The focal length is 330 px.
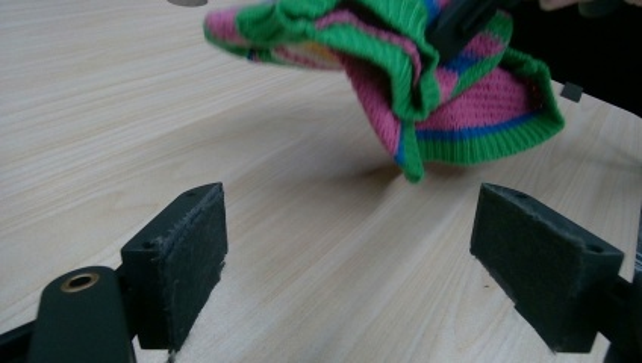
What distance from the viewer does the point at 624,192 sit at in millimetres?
268

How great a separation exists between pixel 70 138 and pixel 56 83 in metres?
0.073

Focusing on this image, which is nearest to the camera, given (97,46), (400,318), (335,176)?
(400,318)

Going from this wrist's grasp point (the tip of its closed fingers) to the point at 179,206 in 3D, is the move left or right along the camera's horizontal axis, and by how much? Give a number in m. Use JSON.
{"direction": "left", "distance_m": 0.045}

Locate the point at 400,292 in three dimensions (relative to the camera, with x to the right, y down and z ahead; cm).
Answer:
(4.3, 6.0, 17.7)

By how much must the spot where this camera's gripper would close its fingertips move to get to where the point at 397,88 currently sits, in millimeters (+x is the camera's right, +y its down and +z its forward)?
(30, -56, 56)

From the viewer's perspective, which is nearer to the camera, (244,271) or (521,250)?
(521,250)

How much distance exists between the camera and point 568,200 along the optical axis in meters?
0.251

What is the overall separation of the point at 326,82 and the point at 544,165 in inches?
8.18

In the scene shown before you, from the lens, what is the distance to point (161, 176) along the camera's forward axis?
20.8 cm

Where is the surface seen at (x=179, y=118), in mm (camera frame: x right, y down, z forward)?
(-108, -48, 251)

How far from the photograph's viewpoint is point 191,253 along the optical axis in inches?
3.07

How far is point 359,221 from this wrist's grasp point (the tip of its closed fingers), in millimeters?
96

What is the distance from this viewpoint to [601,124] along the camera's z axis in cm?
34.7

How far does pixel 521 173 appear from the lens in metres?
0.266

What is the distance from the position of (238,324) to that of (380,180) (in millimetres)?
134

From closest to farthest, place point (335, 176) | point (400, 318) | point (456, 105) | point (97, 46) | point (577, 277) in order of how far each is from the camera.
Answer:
point (577, 277)
point (400, 318)
point (456, 105)
point (335, 176)
point (97, 46)

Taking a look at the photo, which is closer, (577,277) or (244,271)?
(577,277)

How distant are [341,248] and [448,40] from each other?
12.6 cm

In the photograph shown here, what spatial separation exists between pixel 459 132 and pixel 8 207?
0.262 m

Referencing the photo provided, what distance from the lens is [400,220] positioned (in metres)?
0.212

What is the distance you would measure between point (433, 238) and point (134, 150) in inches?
8.07

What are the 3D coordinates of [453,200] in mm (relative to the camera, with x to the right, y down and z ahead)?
(93, 13, 232)

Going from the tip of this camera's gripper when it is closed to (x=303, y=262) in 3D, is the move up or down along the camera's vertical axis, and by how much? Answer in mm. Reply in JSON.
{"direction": "down", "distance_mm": 37}

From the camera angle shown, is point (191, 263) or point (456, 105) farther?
point (456, 105)

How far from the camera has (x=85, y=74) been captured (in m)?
0.271

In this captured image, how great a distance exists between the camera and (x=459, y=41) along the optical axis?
17.1 centimetres
